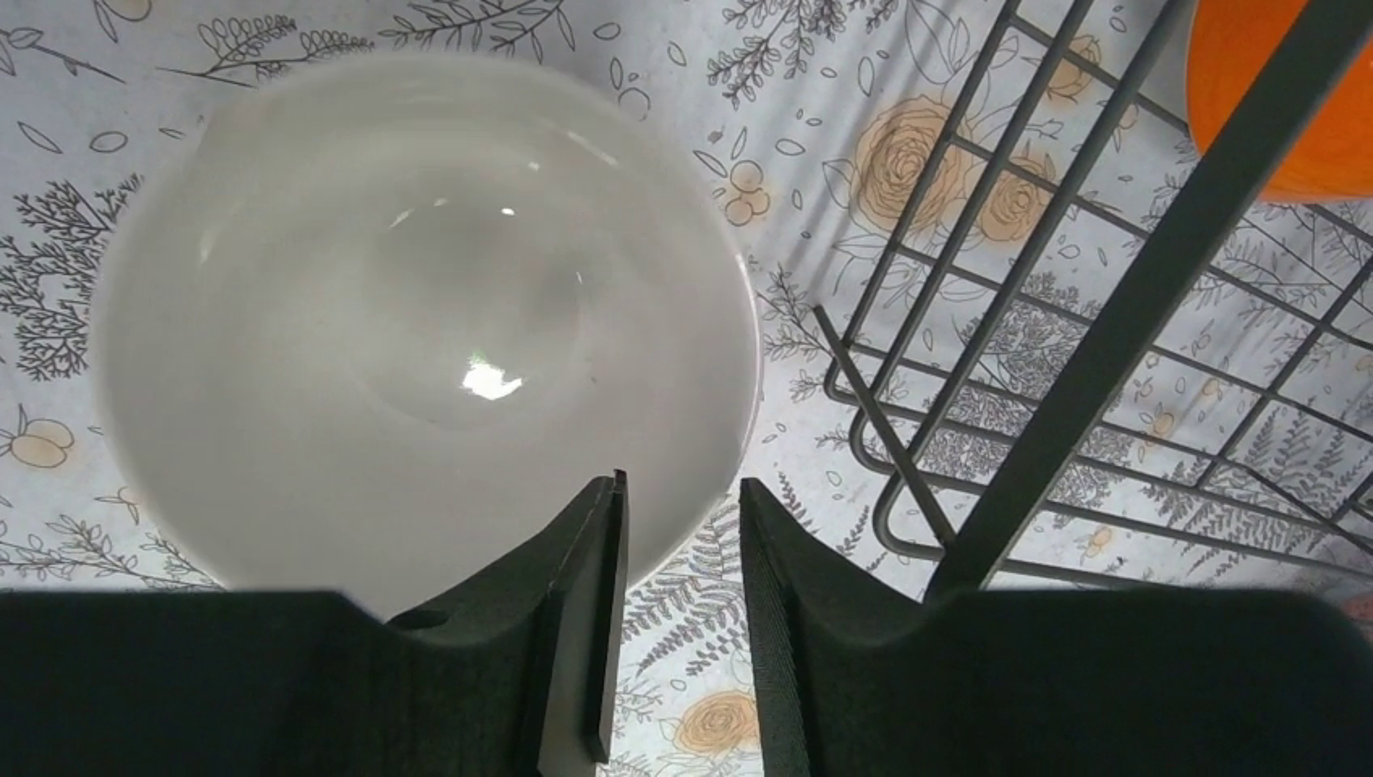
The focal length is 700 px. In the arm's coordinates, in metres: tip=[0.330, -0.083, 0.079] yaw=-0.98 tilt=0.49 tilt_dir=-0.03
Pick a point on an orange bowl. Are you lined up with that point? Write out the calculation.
Orange bowl: pixel (1323, 174)
Where the gripper would land: (647, 419)
Offset right in the picture ≈ 0.190 m
Offset up in the picture ≈ 0.052 m
Picture right, in the arm's axes = (cos(yaw), sin(yaw)) = (cos(-0.98), sin(-0.98)) = (0.557, -0.830)
Picture up, in the arm's axes = (-sin(yaw), cos(yaw)) = (0.830, 0.557)
Move = offset right · picture right + offset up · picture up = 0.190 · (0.557, -0.830) + 0.052 · (0.830, 0.557) = (0.149, -0.129) m
New position = tip + move = (0.330, -0.083) + (0.149, -0.129) = (0.479, -0.212) m
Length of the move = √(0.149² + (-0.129)²) = 0.197 m
Lined up (within 0.02 m)? 0.197 ≥ 0.02, so no
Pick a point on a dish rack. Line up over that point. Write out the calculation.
Dish rack: pixel (970, 551)
Where the gripper would land: (647, 419)
Offset right in the picture ≈ 0.041 m
Offset up in the picture ≈ 0.007 m (measured parallel to the ground, though from here the point appears below the landing spot)
Picture right, in the arm's axes = (cos(yaw), sin(yaw)) = (cos(-0.98), sin(-0.98)) = (0.557, -0.830)
Picture up, in the arm's axes = (-sin(yaw), cos(yaw)) = (0.830, 0.557)
Move = offset right · picture right + offset up · picture up = 0.041 · (0.557, -0.830) + 0.007 · (0.830, 0.557) = (0.029, -0.030) m
New position = tip + move = (0.330, -0.083) + (0.029, -0.030) = (0.359, -0.113) m
Length of the move = √(0.029² + (-0.030)²) = 0.042 m
Lined up to begin with (within 0.02 m)? 0.042 ≥ 0.02, so no
